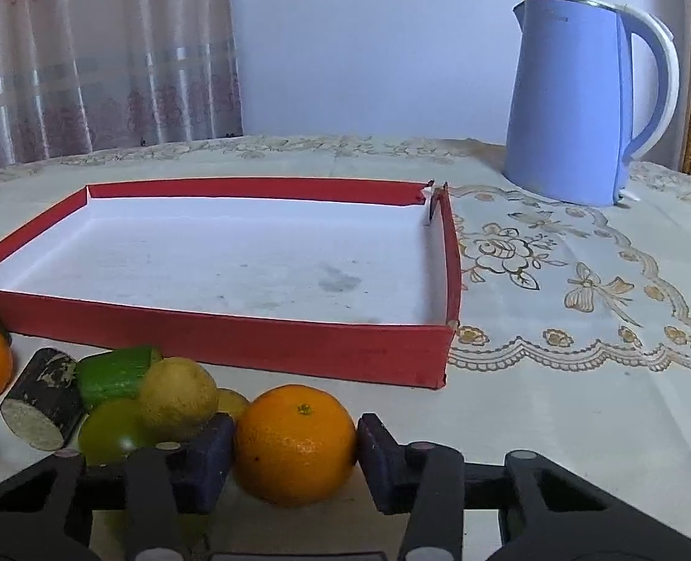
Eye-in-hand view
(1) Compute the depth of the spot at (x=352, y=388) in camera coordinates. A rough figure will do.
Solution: 0.21 meters.
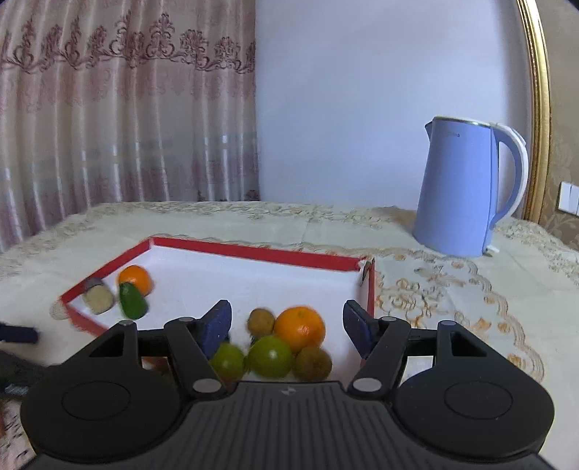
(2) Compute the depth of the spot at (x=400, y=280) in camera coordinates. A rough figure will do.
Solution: 0.33 meters.
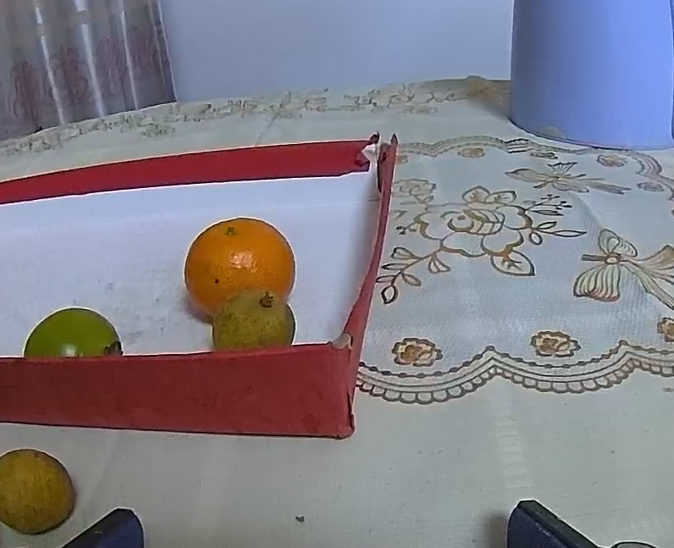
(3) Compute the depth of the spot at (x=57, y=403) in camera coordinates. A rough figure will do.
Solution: 0.19 meters.
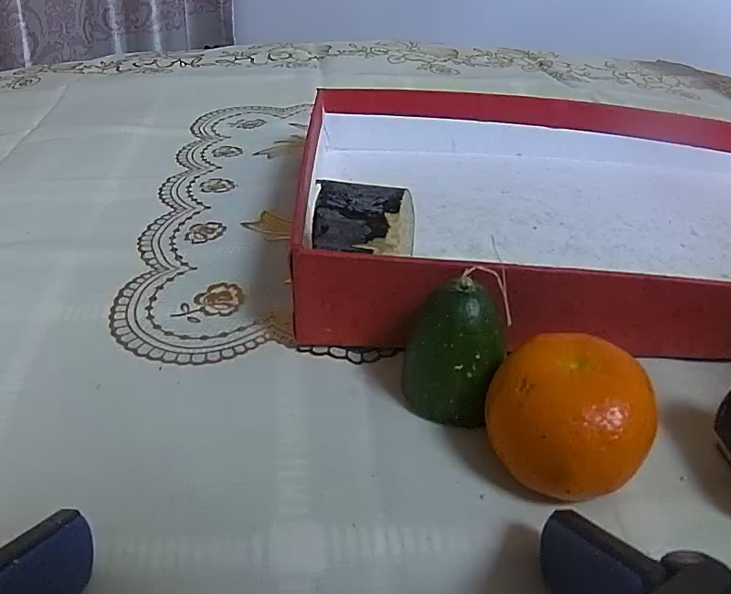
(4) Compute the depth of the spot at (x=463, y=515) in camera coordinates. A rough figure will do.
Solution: 0.16 meters.
